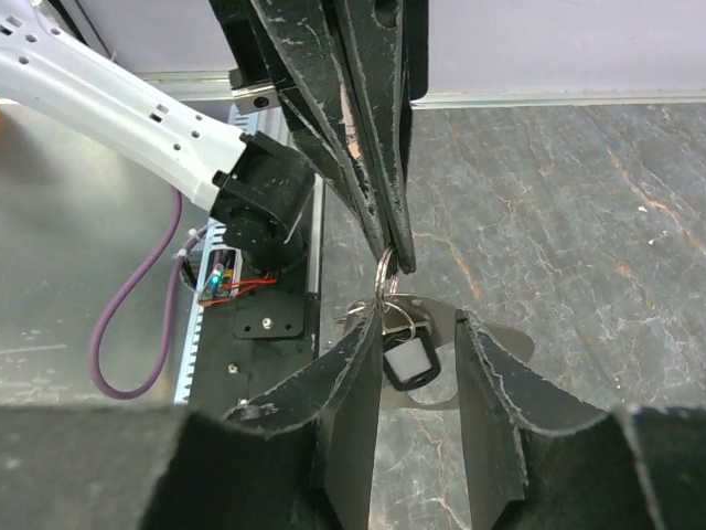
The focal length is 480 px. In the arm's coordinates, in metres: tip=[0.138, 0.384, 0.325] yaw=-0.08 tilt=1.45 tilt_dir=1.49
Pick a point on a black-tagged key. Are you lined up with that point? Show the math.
Black-tagged key: at (400, 350)
Spot straight below the gripper: (416, 346)
Offset right in the picture ≈ -0.006 m
Offset up in the picture ≈ -0.002 m
Picture right, in the arm's axes = (cos(yaw), sin(yaw)) = (cos(-0.08), sin(-0.08)) = (0.997, -0.080)
Picture up, in the arm's axes = (-sin(yaw), cos(yaw)) = (0.080, 0.997)
Move = offset right · picture right + offset up · picture up = -0.006 · (0.997, -0.080) + (-0.002) · (0.080, 0.997) = (-0.006, -0.002) m
Target = tip + move = (0.138, 0.384) + (-0.006, -0.002) = (0.132, 0.382) m
Distance to move = √((-0.006)² + (-0.002)²) = 0.006 m
Lined up (within 0.02 m)? 0.006 < 0.02, so yes
